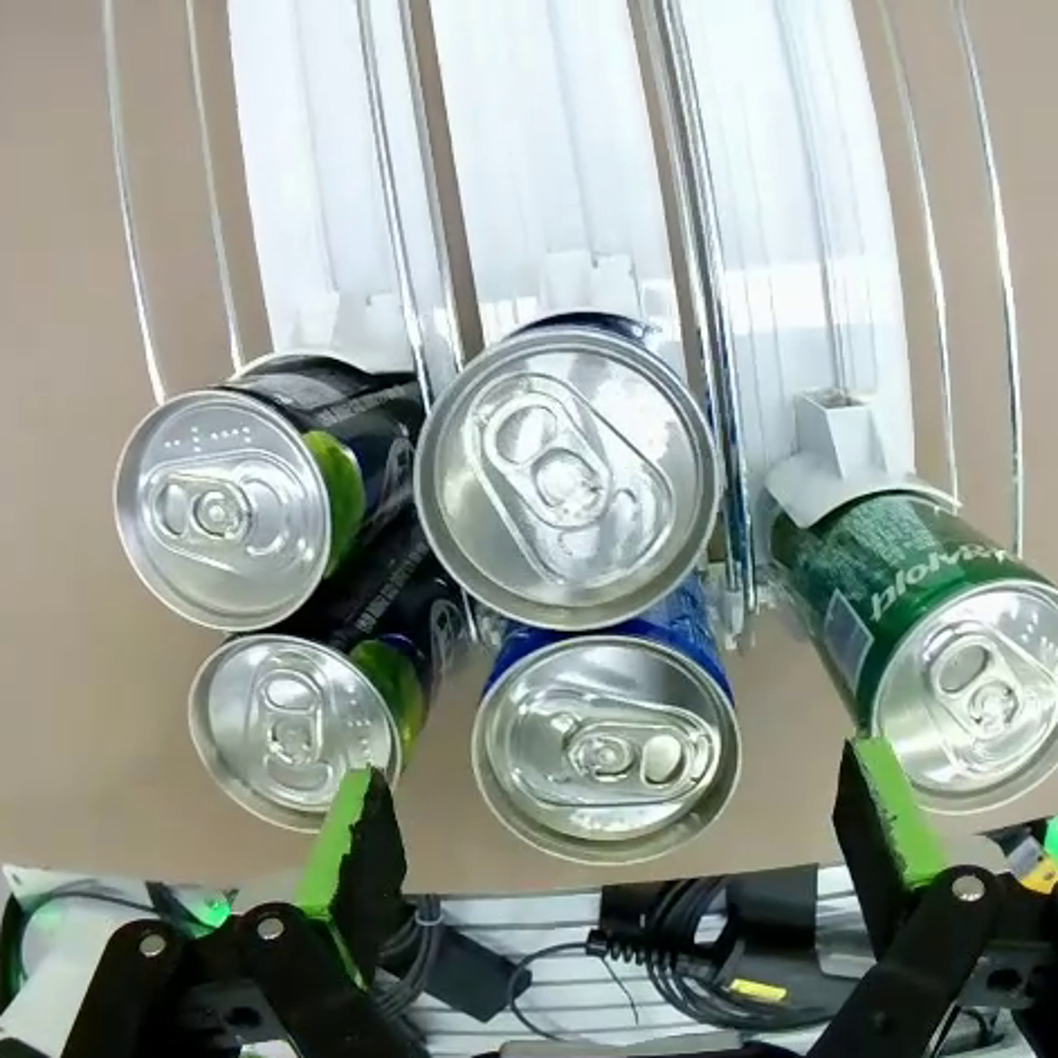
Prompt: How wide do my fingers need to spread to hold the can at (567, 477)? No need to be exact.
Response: 5 cm

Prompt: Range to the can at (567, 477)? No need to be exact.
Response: 14 cm

